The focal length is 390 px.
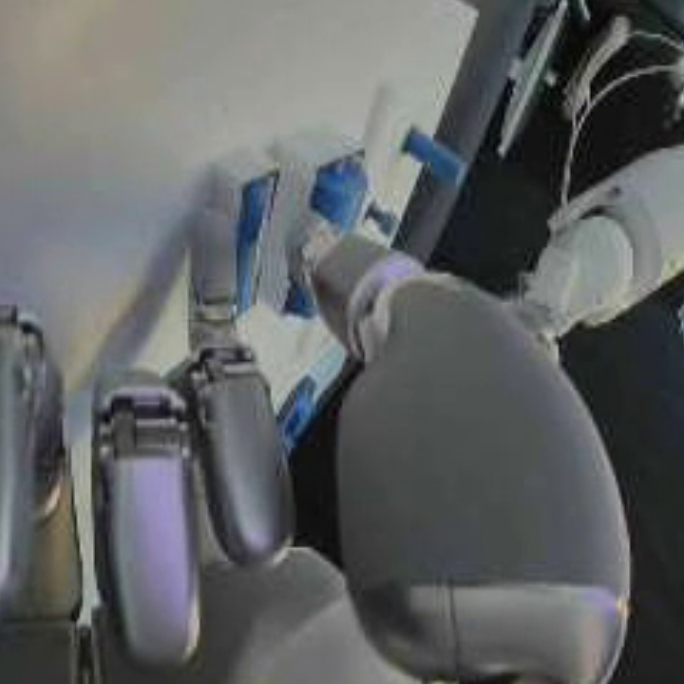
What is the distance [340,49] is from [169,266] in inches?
3.98

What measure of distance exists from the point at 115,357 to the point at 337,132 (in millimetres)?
129

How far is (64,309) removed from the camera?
0.091 m

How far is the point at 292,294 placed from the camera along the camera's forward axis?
6.85 inches

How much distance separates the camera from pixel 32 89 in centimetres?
5.7

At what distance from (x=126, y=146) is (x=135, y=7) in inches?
1.17

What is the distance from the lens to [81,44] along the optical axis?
2.41 inches

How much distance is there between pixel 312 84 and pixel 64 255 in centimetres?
10.6

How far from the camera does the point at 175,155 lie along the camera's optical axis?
0.333ft

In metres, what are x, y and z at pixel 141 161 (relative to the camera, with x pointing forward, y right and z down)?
(0.092, -0.055, -0.041)

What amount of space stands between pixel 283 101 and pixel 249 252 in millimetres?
48

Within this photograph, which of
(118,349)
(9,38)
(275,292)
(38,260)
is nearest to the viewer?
(9,38)

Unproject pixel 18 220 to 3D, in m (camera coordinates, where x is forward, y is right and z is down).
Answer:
(0.067, -0.075, -0.023)

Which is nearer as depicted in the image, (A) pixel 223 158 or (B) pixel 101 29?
(B) pixel 101 29

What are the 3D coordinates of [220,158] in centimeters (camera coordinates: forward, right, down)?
(11.8, -4.0, -5.0)

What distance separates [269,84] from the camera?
12.0 centimetres

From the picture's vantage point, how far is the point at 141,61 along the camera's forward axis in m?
0.076

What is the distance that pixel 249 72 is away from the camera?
110 mm

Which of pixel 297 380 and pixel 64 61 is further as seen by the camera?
pixel 297 380

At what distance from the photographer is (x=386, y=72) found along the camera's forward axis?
0.186 m

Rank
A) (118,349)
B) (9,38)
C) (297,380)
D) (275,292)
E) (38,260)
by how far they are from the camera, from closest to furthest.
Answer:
(9,38) < (38,260) < (118,349) < (275,292) < (297,380)

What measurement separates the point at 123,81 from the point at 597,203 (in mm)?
486

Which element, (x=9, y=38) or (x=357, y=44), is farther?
(x=357, y=44)
